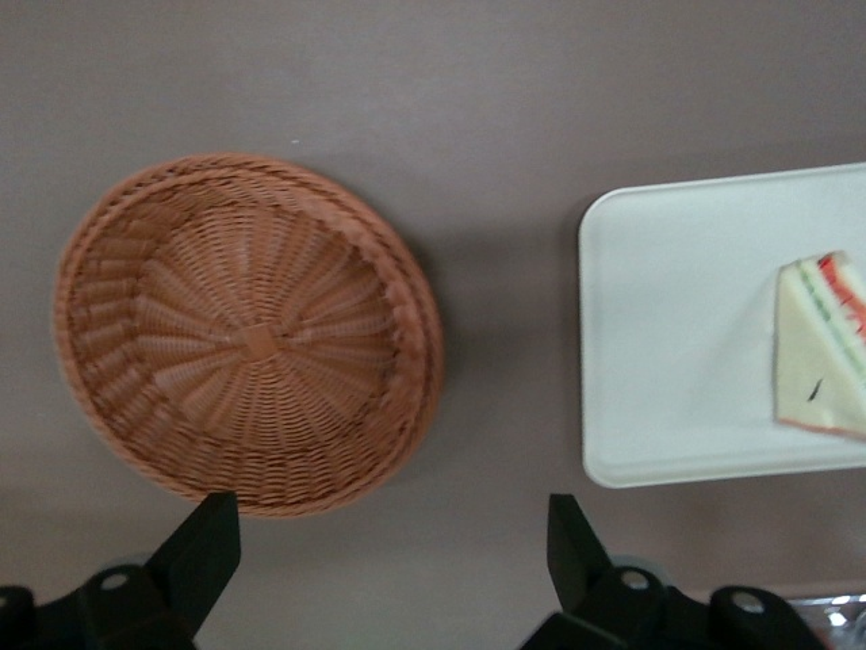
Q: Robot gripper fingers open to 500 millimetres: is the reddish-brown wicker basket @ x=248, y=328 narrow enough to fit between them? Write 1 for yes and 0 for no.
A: 1
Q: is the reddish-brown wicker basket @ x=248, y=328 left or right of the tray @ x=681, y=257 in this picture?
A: Left
